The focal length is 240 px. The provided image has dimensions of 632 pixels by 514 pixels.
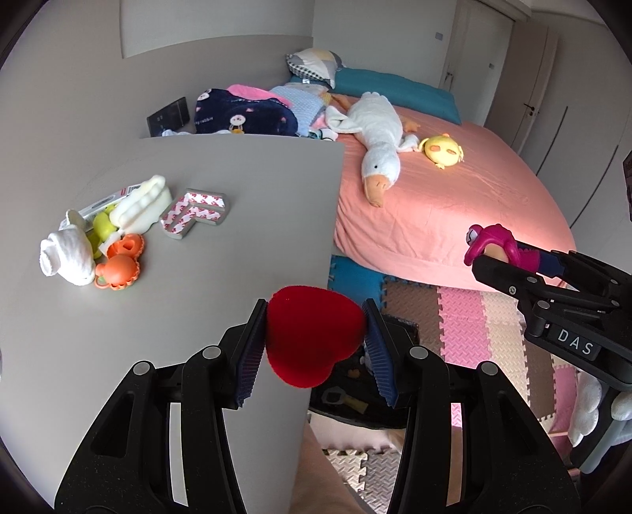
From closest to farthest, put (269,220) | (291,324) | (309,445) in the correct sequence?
(291,324)
(269,220)
(309,445)

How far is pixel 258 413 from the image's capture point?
14.7 centimetres

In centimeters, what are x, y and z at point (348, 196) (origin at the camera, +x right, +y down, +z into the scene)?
(10.7, -18.9, 82.4)

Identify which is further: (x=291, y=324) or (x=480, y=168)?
(x=480, y=168)

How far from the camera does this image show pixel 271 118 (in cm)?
55.8

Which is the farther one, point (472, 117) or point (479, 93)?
point (472, 117)

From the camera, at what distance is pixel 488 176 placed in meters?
1.021

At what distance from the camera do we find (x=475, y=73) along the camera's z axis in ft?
8.439

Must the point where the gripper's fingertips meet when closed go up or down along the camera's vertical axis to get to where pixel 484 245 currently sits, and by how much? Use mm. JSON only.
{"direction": "up", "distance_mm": 39}

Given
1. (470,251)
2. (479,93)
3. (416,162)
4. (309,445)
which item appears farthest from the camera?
(479,93)

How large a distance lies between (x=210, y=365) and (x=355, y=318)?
0.064m

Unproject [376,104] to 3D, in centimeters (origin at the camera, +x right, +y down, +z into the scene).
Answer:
(28.5, -70.7, 100.2)

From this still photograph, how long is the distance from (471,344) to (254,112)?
1244 mm

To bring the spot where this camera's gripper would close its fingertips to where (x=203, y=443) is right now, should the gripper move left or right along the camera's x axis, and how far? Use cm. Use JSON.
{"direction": "left", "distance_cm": 2.7}

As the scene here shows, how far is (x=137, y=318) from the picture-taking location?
17.9 cm

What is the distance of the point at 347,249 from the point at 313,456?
77.1 centimetres

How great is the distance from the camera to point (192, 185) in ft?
1.009

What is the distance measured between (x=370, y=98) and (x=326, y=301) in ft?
4.199

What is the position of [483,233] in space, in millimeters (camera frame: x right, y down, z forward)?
(109, -12, 134)

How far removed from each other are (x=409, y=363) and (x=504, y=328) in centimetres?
136.3

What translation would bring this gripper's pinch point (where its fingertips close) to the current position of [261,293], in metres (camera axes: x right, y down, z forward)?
(-0.050, 0.003, 0.082)

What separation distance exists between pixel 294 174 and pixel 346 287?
0.831 meters

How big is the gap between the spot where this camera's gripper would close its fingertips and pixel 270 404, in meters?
0.088

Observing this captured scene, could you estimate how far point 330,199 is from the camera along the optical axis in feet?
0.999

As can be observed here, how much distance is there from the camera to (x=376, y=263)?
103.4 centimetres

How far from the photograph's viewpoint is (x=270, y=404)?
15.3 cm

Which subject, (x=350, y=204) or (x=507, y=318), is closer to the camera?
(x=350, y=204)
